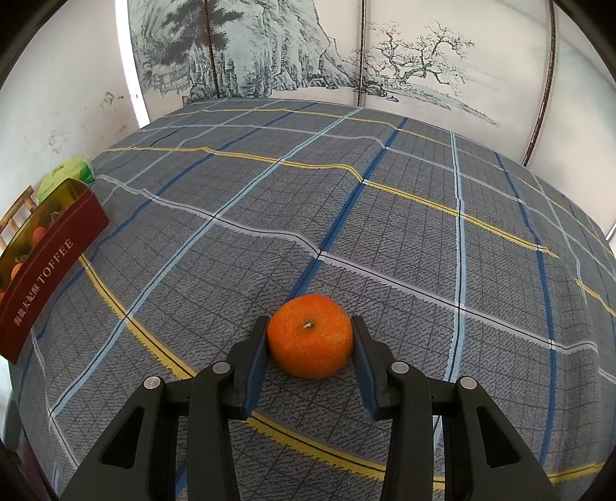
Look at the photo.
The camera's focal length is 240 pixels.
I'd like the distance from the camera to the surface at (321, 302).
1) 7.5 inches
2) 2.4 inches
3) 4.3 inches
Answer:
3
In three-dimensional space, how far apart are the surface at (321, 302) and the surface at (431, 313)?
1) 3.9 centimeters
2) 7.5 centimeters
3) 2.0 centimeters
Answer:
2
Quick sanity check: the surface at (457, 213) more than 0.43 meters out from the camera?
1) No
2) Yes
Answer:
1
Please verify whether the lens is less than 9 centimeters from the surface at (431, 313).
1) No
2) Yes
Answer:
1
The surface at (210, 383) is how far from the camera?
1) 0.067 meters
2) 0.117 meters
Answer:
1
